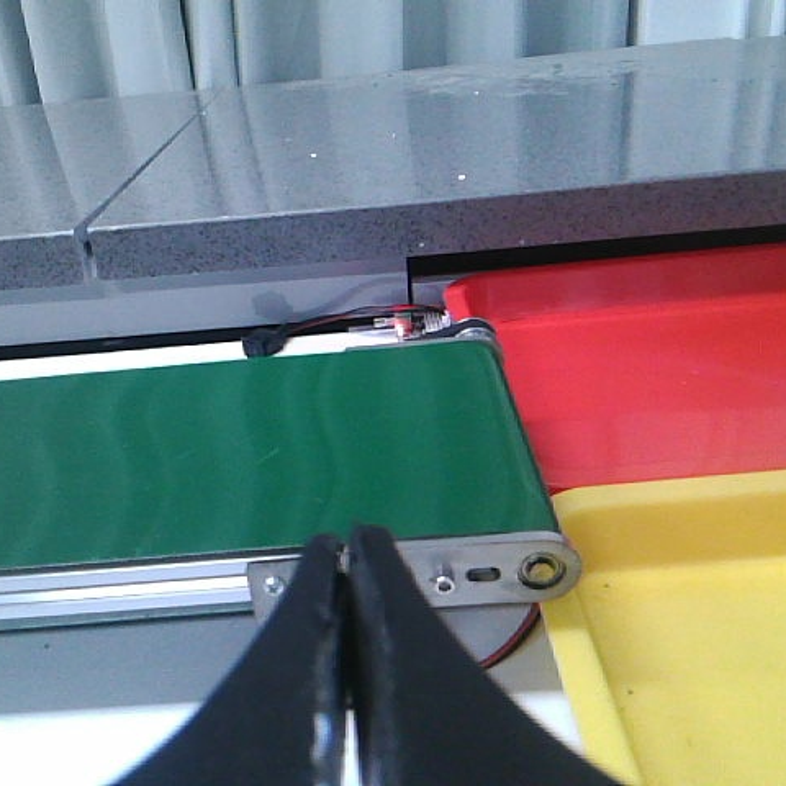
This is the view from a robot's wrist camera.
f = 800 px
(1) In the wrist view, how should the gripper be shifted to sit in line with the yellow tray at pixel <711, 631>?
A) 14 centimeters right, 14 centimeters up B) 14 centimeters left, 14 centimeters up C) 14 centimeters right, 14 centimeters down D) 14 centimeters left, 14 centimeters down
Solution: C
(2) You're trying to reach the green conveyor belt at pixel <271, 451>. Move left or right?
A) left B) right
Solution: A
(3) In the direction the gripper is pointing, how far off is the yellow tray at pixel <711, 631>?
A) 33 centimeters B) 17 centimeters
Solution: B
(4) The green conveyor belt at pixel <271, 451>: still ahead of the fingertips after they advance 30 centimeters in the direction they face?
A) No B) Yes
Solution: A
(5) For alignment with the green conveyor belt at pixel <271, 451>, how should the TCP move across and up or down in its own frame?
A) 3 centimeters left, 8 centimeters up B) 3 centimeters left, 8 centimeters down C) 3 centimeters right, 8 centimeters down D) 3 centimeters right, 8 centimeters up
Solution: B
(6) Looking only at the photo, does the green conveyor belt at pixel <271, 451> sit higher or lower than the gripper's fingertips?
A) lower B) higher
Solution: B
